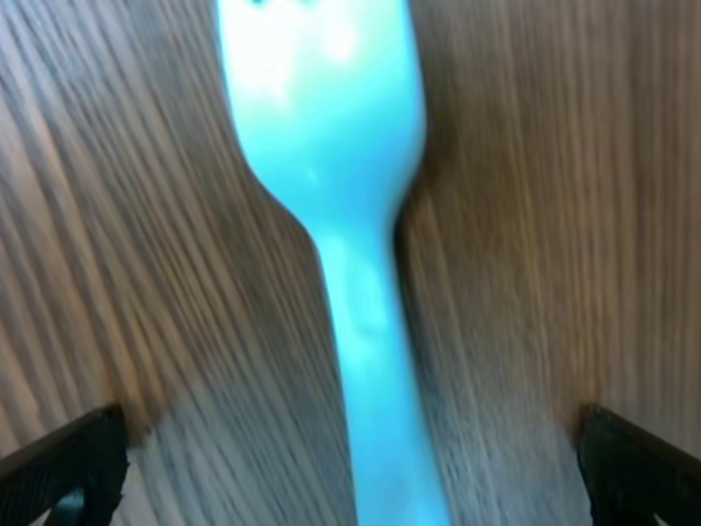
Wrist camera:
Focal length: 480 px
From the viewpoint of this photo, pixel (370,59) is 6.4 cm away.
From the viewpoint of this photo, pixel (332,254) is 7.9 cm away.
From the viewpoint of this photo, pixel (470,329) is 8.9 cm away.
From the viewpoint of this photo, pixel (238,228) is 8.3 cm away.
